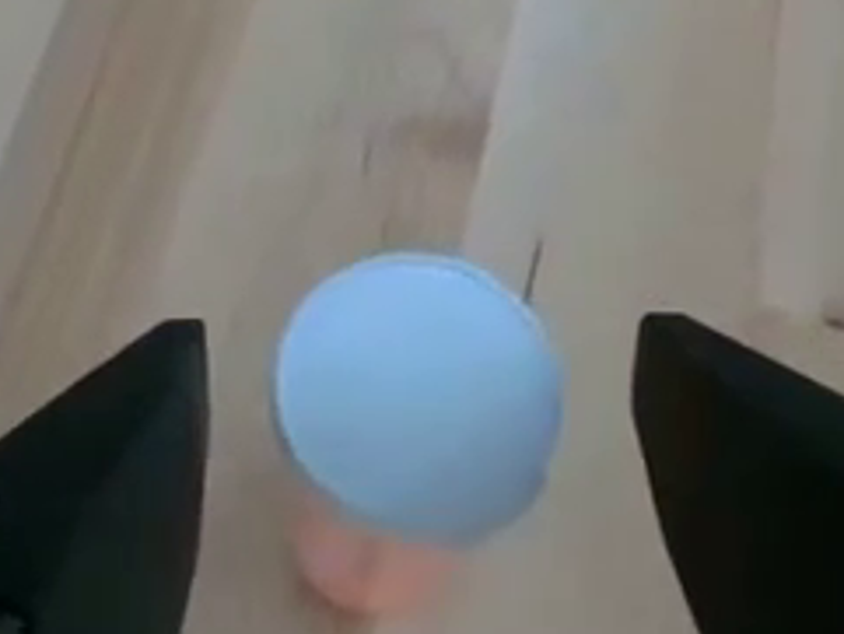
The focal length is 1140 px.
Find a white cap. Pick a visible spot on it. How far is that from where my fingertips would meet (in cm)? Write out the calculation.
Where the fingertips would meet: at (449, 381), depth ≈ 10.9 cm
White cap: at (422, 383), depth ≈ 10.2 cm
Ahead = object depth − fingertip depth = 10.2 − 10.9 = -0.7 cm
Right of the fingertips ≈ -0.3 cm
Down from the fingertips ≈ -0.1 cm
Straight-line distance = √(ahead² + right² + down²) = √((-0.7)² + (-0.3)² + (-0.1)²) = 0.8 cm
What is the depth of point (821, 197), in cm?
18.4
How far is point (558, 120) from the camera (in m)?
0.189
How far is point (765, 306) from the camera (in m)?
0.174
